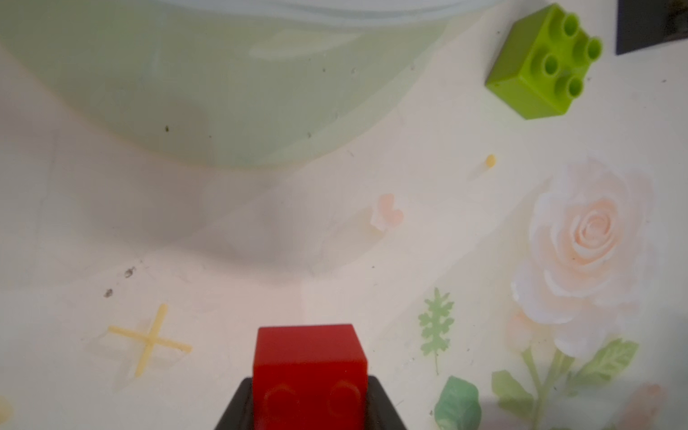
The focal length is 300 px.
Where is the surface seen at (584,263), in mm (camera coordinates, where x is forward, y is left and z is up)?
(200, -144, -28)

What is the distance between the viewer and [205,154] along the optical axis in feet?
0.390

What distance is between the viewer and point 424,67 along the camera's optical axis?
14.5 cm

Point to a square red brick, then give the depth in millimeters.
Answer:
(310, 369), 75 millimeters

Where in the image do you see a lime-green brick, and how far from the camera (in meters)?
(544, 67), 0.146 meters

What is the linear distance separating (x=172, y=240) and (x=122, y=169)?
0.031 metres

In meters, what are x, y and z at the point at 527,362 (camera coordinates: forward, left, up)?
(0.198, -0.112, -0.085)

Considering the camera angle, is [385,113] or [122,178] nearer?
[122,178]

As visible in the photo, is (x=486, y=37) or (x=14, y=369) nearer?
(x=14, y=369)

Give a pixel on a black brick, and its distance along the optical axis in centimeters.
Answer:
[667, 9], 16.2 centimeters

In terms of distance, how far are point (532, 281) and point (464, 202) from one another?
0.068 meters

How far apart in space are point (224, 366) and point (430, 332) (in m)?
0.108

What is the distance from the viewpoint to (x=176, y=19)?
0.109m

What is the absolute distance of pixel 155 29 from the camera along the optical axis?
0.351 feet

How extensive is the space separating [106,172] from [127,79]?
33 mm

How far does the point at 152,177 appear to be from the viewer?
0.113 meters

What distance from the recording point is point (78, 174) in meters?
0.105

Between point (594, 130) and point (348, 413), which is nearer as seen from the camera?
point (348, 413)

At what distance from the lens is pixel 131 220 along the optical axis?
113 millimetres

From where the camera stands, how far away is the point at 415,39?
14.2 cm
